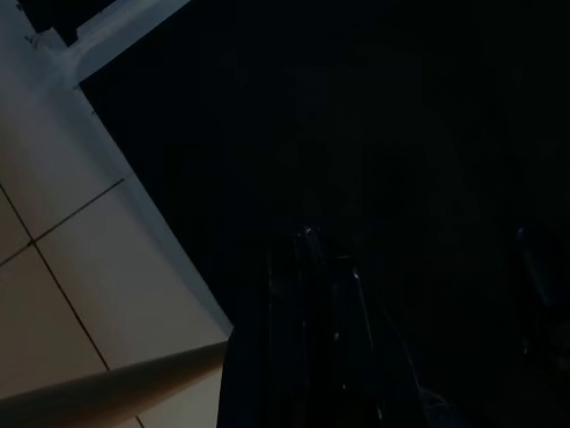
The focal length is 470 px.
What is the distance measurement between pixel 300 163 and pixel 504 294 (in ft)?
1.03

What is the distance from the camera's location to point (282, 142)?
633 mm

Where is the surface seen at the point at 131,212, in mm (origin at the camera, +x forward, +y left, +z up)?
(659, 218, 2)

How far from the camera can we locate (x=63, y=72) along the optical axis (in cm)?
66.6

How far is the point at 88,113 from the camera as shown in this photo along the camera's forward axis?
663mm

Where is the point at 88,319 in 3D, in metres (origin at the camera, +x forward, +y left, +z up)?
(0.672, 0.283, -0.152)

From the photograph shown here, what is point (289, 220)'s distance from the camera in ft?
2.07

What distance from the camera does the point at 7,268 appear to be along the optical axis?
0.69m

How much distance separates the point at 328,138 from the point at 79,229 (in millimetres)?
380

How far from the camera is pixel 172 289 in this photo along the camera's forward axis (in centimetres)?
65.6

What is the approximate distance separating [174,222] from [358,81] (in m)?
0.32

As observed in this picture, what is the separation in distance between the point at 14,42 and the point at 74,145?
7.36 inches

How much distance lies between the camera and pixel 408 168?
62.0 centimetres

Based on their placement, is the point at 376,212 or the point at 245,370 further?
the point at 376,212

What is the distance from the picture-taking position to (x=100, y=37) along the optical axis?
2.154 ft

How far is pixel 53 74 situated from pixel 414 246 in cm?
56.7

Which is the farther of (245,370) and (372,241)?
(372,241)

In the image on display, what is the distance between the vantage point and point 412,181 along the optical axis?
62.0 cm

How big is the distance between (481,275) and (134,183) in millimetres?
486

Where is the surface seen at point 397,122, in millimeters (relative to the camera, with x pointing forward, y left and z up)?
(621, -148, 122)
